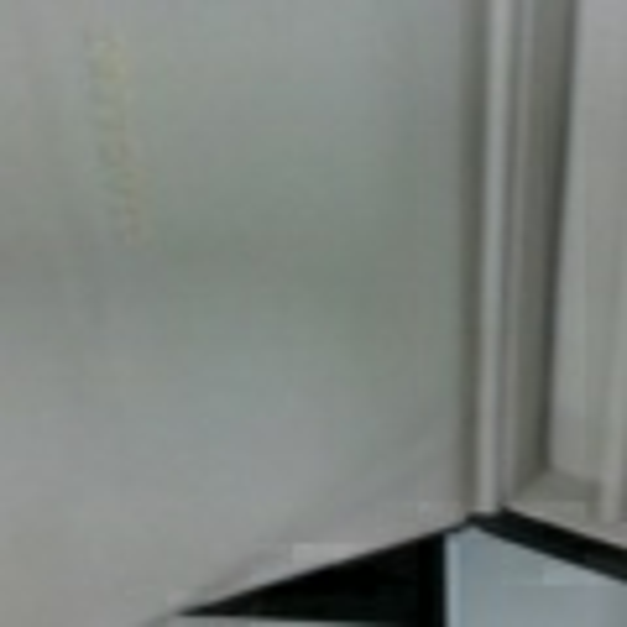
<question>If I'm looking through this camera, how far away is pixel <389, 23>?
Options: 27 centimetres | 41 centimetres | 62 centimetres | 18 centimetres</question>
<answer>27 centimetres</answer>
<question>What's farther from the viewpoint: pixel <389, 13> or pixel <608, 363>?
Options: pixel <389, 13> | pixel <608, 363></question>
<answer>pixel <608, 363></answer>
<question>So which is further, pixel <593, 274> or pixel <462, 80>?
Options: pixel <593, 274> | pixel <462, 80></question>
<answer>pixel <593, 274></answer>
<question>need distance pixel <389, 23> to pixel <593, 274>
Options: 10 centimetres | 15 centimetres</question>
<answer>15 centimetres</answer>
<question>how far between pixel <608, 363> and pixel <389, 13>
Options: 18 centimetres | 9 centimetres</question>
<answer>18 centimetres</answer>
